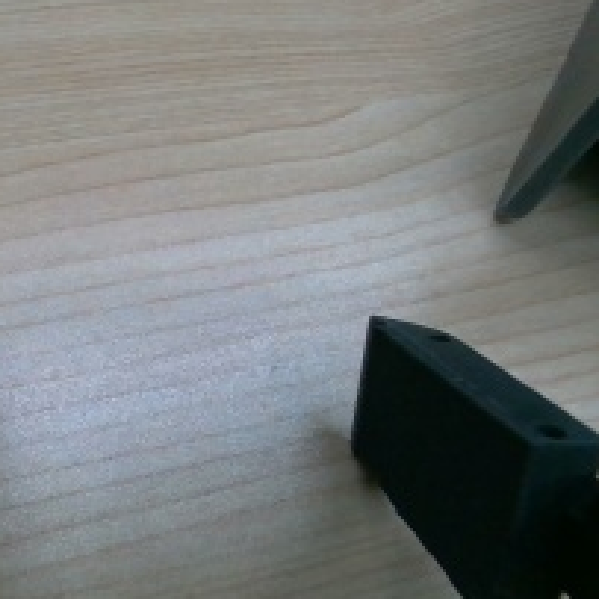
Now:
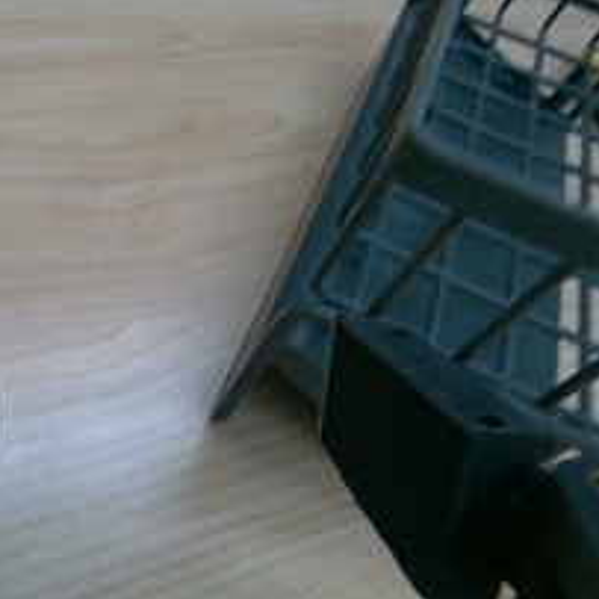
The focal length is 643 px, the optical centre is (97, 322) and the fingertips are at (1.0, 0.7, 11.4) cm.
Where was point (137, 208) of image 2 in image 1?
out of view
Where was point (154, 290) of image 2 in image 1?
[398, 64]
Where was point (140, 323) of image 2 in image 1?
[381, 101]
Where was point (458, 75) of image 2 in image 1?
out of view
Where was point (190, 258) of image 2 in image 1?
[445, 27]
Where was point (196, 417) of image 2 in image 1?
[473, 216]
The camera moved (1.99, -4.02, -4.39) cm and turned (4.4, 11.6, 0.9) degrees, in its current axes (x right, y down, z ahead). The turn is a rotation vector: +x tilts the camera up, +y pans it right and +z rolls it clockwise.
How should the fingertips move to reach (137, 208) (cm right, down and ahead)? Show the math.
Match in image 1: out of view, so can't triangulate
Depth by eye ≈ 23.3 cm
Right of the camera = (x - centre x) × depth / focal length = (137 - 97) × 23.3 / 643 = 1.4 cm
Down from the camera = (y - centre y) × depth / focal length = (208 - 322) × 23.3 / 643 = -4.1 cm
Offset = (right, down, depth) - fingertips = (1.4, -4.1, 23.3) - (1.0, 0.7, 11.4) = (0.4, -4.8, 11.9) cm
Between the fingers? no
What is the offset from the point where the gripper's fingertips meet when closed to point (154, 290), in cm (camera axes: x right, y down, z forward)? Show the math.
Match in image 1: (398, 64)
Lens distortion: small
Without the rotation = (398, 64) rotated by (-4.4, -11.6, -0.9) degrees = (242, 132)
Parallax in y = 132 - 290 = -158 px
Pixels from centre = 132 - 322 = -190 px
Depth = (focal length × move down - pixels from centre × move ahead) / parallax = (643 × (-4.02) - (-190) × (-4.39)) / (-158) = (-2584.86 - 834.1) / (-158) = -3418.96 / (-158) = 21.6 cm
Right of the camera = (x - centre x) × depth / focal length = (154 - 97) × 21.6 / 643 = 1.9 cm
Down from the camera = (y - centre y) × depth / focal length = (290 - 322) × 21.6 / 643 = -1.1 cm
Offset = (right, down, depth) - fingertips = (1.9, -1.1, 21.6) - (1.0, 0.7, 11.4) = (0.9, -1.8, 10.2) cm
Between the fingers? no
